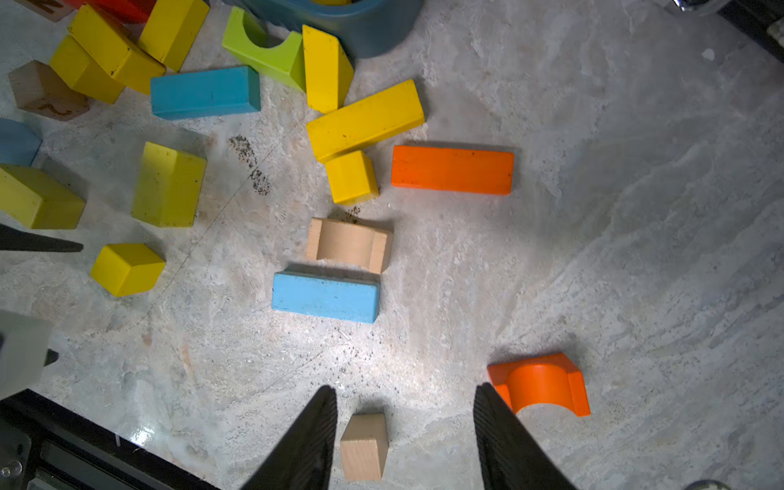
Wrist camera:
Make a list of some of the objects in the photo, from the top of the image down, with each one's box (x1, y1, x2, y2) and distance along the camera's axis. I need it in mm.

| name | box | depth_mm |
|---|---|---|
| yellow block | [138, 0, 209, 71] | 228 |
| yellow block | [68, 4, 166, 95] | 219 |
| wooden arch block | [222, 7, 306, 92] | 207 |
| yellow block | [302, 25, 354, 114] | 205 |
| yellow block | [50, 36, 124, 104] | 225 |
| light blue block | [151, 66, 261, 120] | 224 |
| yellow block | [307, 80, 425, 163] | 211 |
| yellow block | [131, 142, 207, 227] | 216 |
| orange rectangular block | [391, 145, 514, 195] | 205 |
| yellow block | [325, 151, 379, 206] | 201 |
| natural wooden block | [305, 218, 393, 274] | 215 |
| yellow block | [91, 243, 165, 297] | 222 |
| light blue block | [272, 272, 380, 323] | 223 |
| orange arch block | [488, 353, 590, 416] | 202 |
| natural wooden block | [340, 414, 388, 481] | 206 |

